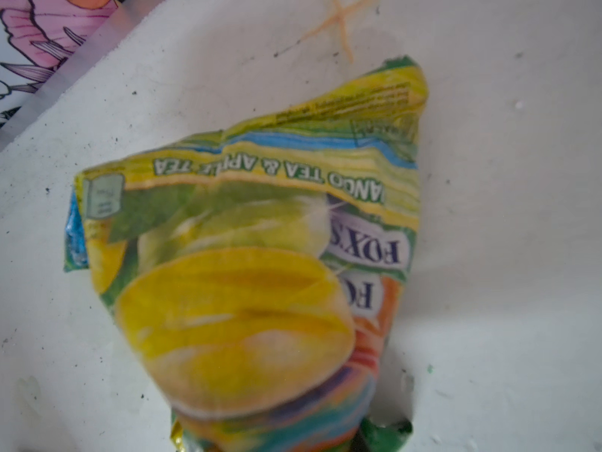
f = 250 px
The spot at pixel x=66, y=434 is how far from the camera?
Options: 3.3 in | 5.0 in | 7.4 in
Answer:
7.4 in
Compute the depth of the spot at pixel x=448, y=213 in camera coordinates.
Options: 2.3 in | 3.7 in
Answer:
3.7 in
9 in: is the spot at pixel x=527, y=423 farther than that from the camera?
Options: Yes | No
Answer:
No
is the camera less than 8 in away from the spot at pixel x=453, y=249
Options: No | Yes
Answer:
Yes
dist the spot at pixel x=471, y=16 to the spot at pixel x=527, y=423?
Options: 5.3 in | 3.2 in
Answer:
5.3 in
